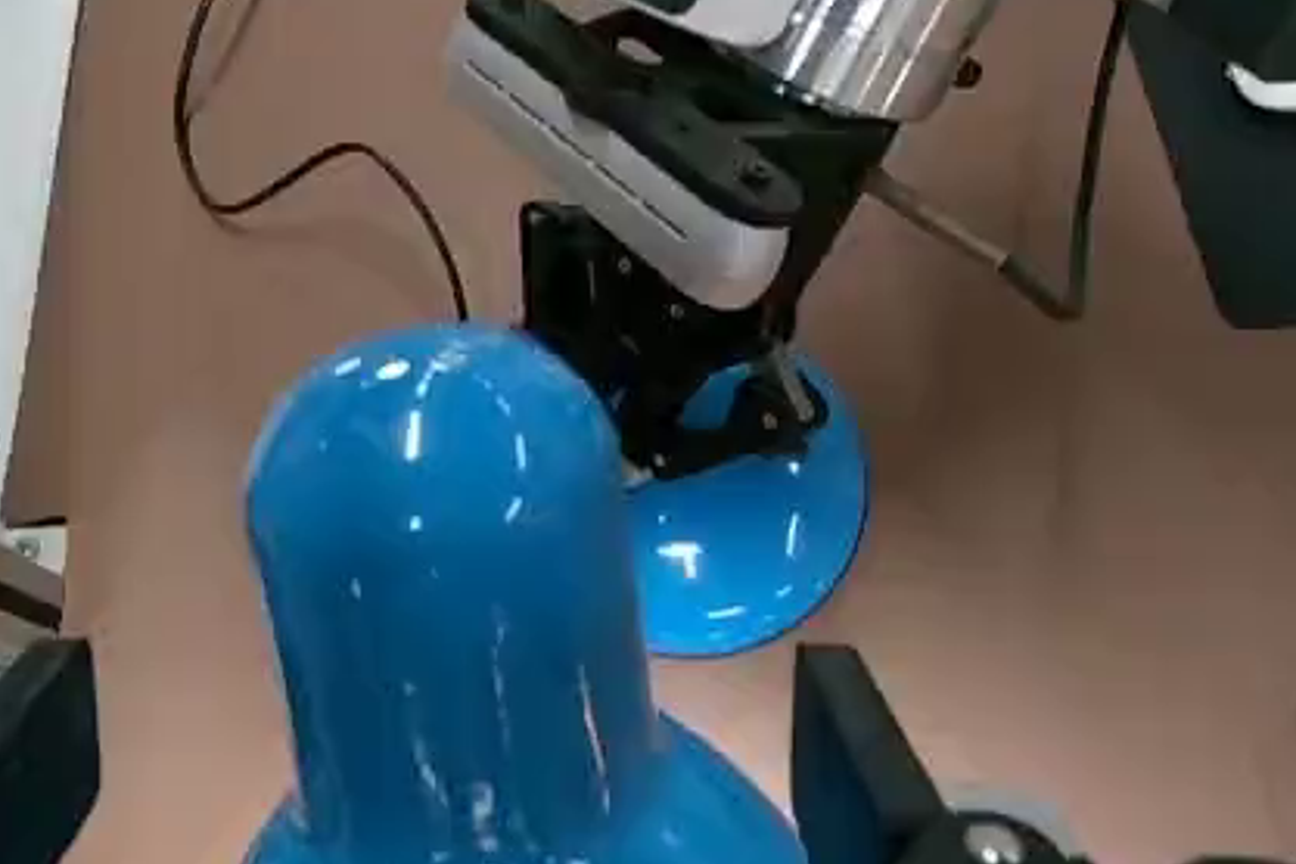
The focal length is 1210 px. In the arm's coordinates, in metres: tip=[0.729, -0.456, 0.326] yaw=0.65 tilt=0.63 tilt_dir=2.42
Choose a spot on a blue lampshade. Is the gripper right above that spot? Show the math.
Blue lampshade: at (452, 626)
Where the gripper would land: (451, 662)
Error right in the picture ≈ 0.002 m
Error up in the picture ≈ 0.002 m
Picture right, in the arm's axes = (cos(yaw), sin(yaw)) = (cos(0.65), sin(0.65)) = (0.796, 0.605)
Picture up, in the arm's axes = (-sin(yaw), cos(yaw)) = (-0.605, 0.796)
Move = error right × picture right + error up × picture up = 0.002 × (0.796, 0.605) + 0.002 × (-0.605, 0.796) = (0.000, 0.003) m
Goal = tip + move = (0.729, -0.456) + (0.000, 0.003) = (0.729, -0.453) m
Length of the move = √(0.000² + 0.003²) = 0.003 m
Lined up (within 0.02 m)? 0.003 < 0.02, so yes
